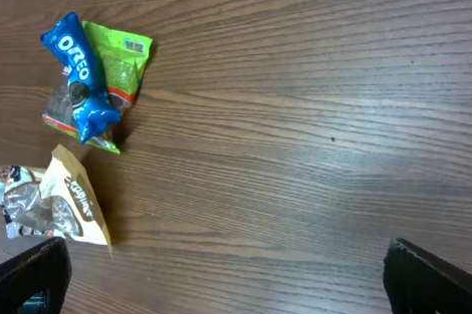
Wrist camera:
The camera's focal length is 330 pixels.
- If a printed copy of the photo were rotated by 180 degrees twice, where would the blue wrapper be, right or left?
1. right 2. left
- 2.
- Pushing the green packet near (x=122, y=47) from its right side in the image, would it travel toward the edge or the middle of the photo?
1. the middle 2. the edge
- 2.
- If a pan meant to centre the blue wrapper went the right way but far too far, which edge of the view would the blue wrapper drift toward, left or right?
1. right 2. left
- 1.
